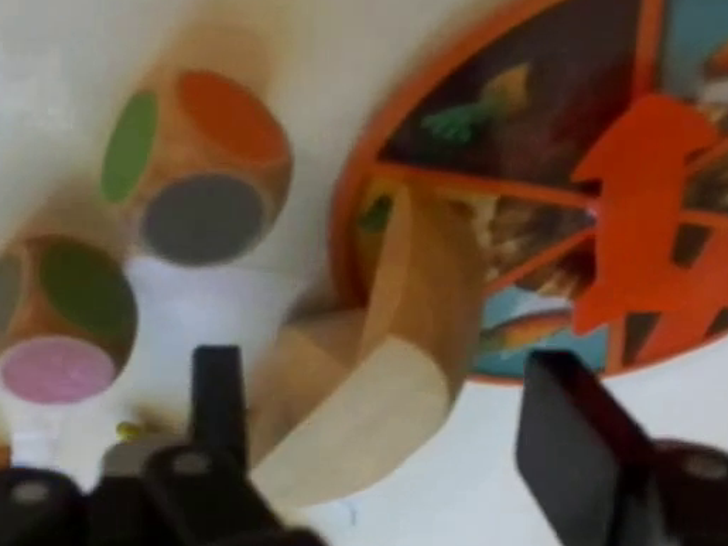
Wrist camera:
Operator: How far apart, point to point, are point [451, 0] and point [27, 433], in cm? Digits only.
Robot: 11.4
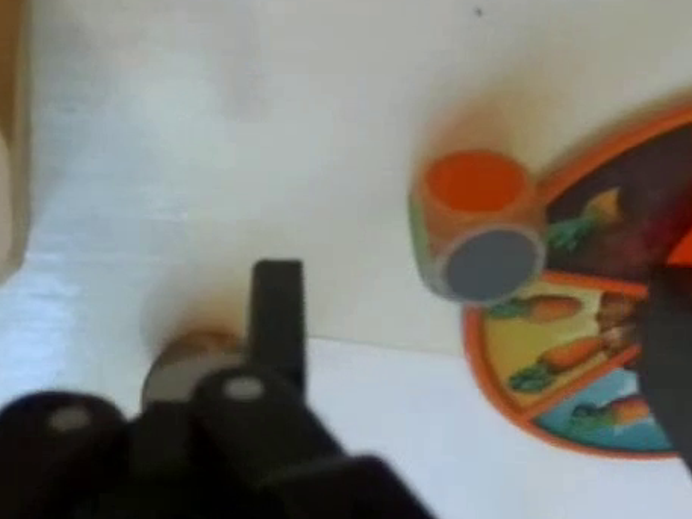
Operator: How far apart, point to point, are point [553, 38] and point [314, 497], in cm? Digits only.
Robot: 10.4
